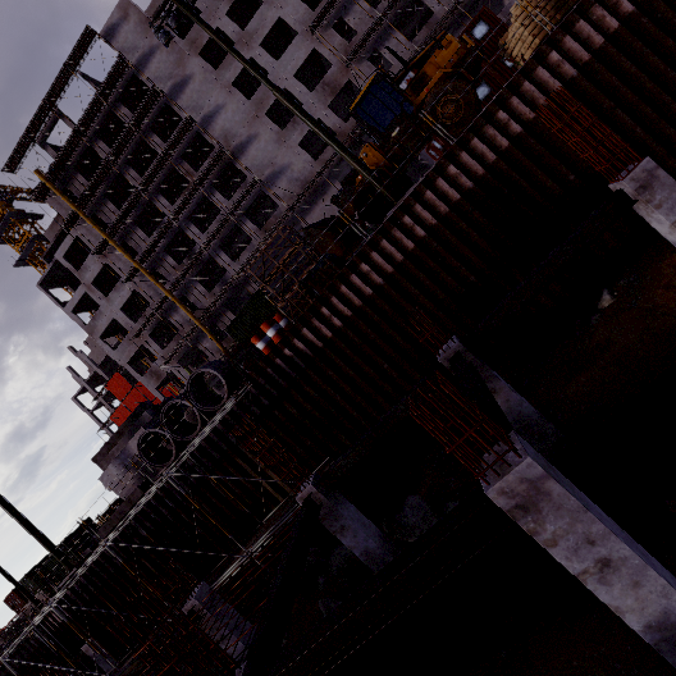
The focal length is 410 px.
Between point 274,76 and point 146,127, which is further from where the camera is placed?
point 146,127

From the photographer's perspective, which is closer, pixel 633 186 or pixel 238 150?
pixel 633 186

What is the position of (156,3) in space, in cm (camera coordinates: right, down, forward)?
(-1959, -3609, 4145)

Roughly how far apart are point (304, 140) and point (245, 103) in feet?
19.7

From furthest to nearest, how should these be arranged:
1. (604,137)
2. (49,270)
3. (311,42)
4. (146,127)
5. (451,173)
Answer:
1. (49,270)
2. (146,127)
3. (311,42)
4. (451,173)
5. (604,137)

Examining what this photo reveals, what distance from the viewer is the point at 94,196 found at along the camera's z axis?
38.7 m

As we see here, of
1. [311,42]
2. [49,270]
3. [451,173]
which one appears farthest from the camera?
[49,270]

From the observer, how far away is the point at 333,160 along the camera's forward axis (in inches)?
1374

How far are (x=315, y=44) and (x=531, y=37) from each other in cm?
2740

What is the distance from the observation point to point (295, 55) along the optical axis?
3361 centimetres

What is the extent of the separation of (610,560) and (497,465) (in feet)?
4.45

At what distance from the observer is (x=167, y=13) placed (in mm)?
13358

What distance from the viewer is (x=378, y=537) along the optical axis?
35.3 feet

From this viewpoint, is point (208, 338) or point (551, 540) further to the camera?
point (208, 338)

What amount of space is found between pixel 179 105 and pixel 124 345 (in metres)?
24.1

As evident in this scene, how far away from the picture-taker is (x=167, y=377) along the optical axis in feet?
149

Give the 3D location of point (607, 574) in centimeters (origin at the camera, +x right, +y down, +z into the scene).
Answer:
(273, 238, 439)

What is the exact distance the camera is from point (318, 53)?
35.6 metres

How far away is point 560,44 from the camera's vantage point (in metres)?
11.3

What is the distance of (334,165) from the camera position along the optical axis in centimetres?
3522

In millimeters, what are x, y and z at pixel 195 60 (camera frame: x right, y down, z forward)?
(-12820, -24798, 34799)

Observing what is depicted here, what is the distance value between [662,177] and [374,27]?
32.6 m

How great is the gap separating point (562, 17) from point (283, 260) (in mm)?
11418
